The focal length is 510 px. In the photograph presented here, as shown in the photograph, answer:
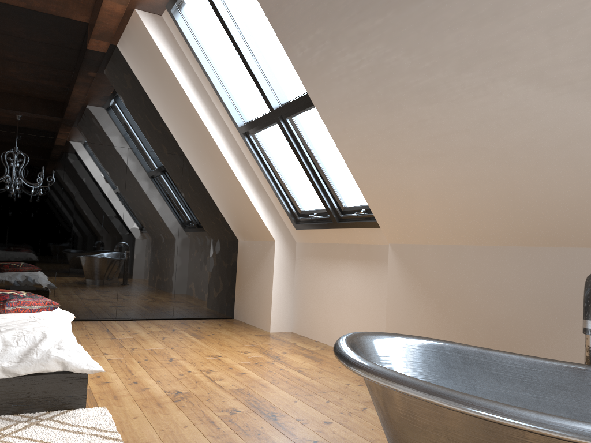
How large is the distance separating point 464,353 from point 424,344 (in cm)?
16

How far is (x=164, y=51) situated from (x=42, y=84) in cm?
153

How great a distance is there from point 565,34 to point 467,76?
1.70 feet

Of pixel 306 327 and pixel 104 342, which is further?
pixel 306 327

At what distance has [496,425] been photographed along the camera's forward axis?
4.43 feet

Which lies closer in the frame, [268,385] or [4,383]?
[4,383]

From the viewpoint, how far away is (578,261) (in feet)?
8.39

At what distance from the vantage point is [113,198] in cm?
590

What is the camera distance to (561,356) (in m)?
2.60

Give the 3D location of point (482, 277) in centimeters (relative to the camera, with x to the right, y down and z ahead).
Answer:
(113, 34, 308)

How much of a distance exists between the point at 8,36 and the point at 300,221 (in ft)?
12.1

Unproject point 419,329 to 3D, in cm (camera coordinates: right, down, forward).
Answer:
(86, 74, 353)

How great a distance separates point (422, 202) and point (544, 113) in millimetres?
1110

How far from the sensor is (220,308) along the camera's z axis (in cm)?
647

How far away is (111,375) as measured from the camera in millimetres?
3469

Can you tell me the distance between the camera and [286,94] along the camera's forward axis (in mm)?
4314

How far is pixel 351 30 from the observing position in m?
2.91

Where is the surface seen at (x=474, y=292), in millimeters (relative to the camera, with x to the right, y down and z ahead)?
(1092, 432, 3129)

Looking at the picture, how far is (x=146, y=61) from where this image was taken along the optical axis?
218 inches

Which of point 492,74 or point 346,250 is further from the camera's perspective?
point 346,250

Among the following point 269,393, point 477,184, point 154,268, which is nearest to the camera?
point 477,184

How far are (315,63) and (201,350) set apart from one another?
2.60m

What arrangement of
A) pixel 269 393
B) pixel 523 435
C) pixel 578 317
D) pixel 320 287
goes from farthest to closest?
pixel 320 287 → pixel 269 393 → pixel 578 317 → pixel 523 435
